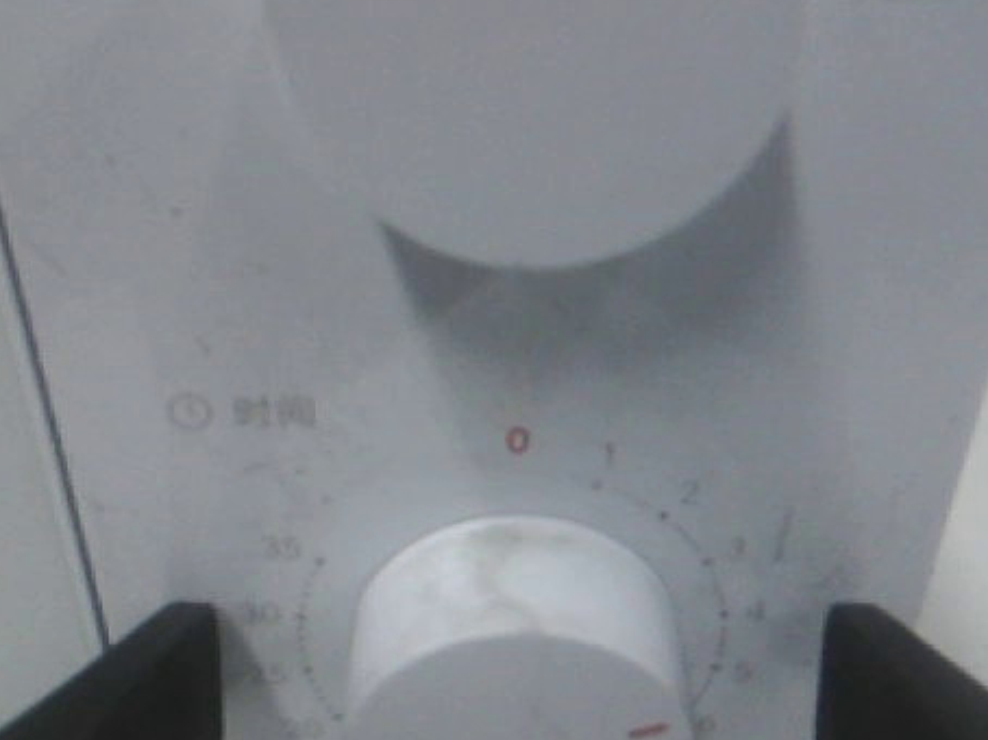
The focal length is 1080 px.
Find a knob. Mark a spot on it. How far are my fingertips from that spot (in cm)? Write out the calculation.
Where the fingertips would meet: pixel (525, 674), depth ≈ 12.0 cm
Knob: pixel (534, 88), depth ≈ 7.8 cm
Ahead = object depth − fingertip depth = 7.8 − 12.0 = -4.2 cm
Right of the fingertips ≈ 0.1 cm
Down from the fingertips ≈ -5.3 cm
Total distance = √(ahead² + right² + down²) = √((-4.2)² + 0.1² + (-5.3)²) = 6.8 cm
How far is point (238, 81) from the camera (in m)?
0.092
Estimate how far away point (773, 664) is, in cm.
13.2
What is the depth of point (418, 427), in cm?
11.1
